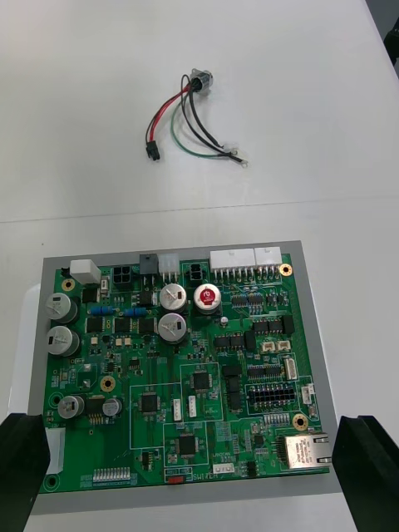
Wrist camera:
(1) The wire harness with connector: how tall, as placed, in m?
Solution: 0.023m.
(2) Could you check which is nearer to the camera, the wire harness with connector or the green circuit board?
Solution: The green circuit board.
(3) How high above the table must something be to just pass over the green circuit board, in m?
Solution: 0.148m.
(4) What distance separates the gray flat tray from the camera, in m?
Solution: 0.190m.
